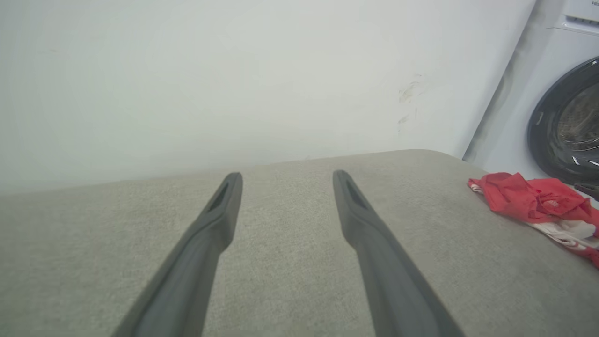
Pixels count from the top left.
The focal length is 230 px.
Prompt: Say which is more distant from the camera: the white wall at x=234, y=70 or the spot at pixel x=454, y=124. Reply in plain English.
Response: That would be the spot at pixel x=454, y=124.

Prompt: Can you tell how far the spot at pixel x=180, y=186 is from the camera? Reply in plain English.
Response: Depth: 32.3cm.

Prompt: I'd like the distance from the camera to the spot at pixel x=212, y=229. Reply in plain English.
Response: 7.3cm, roughly.

